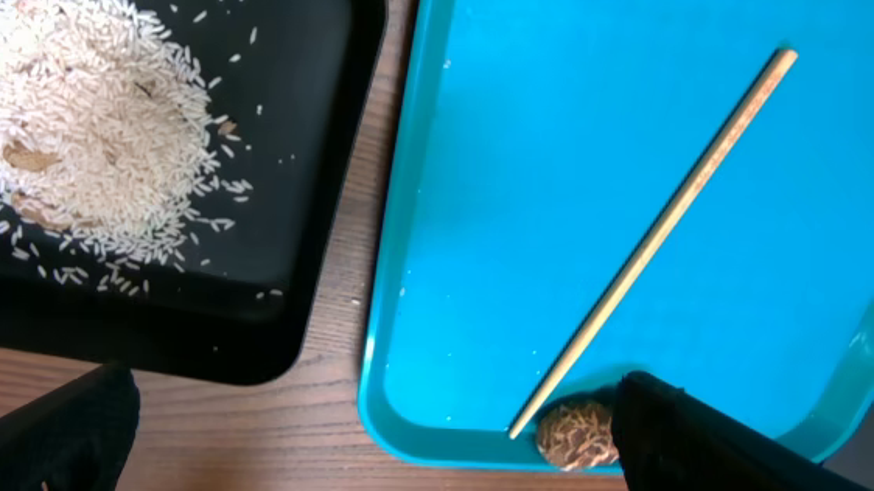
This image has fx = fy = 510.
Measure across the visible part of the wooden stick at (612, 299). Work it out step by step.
Physical size ≈ 24.2 cm
Edge pixels: (513, 439), (790, 50)
Apparent size = √((790 − 513)² + (439 − 50)²) = 478 px
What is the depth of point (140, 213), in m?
0.228
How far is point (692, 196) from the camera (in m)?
0.249
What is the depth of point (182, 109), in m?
0.215
